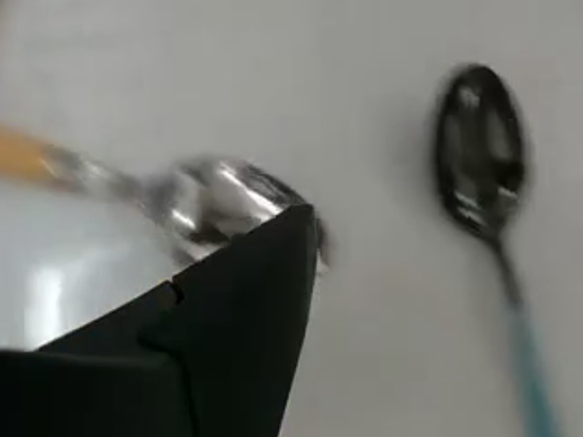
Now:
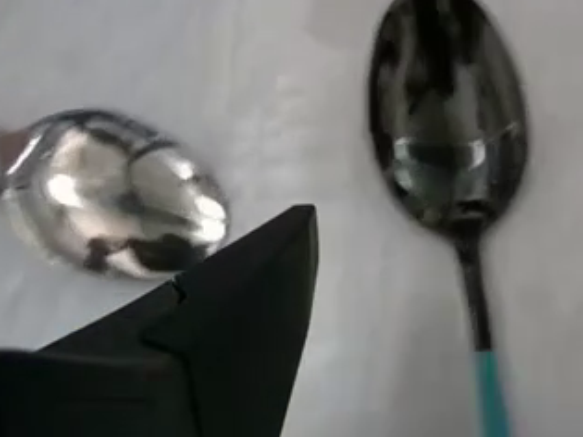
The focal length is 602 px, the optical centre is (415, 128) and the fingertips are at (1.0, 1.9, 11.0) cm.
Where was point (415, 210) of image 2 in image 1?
[464, 219]
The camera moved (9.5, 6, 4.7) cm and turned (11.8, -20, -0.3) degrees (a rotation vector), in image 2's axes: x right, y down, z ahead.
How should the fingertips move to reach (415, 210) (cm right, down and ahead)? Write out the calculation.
Same point in image 1: (464, 219)
Lens distortion: small
Corrected for the turn = (464, 219) rotated by (-11.8, 20, 0.3) degrees = (701, 370)
Disparity in x = 701 - 415 = 286 px
Pixels from centre = 701 - 415 = 286 px
Depth = (focal length * move right - pixels from centre * move ahead) / disparity = (602 * 9.5 - 286 * 4.7) / 286 = (5719 - 1344.2) / 286 = 4374.8 / 286 = 15.3 cm
Right of the camera = (x - centre x) * depth / focal length = (415 - 415) * 15.3 / 602 = 0.0 cm
Down from the camera = (y - centre y) * depth / focal length = (210 - 128) * 15.3 / 602 = 2.1 cm
Offset = (right, down, depth) - fingertips = (0.0, 2.1, 15.3) - (1.0, 1.9, 11.0) = (-1.0, 0.2, 4.3) cm
Between the fingers? no
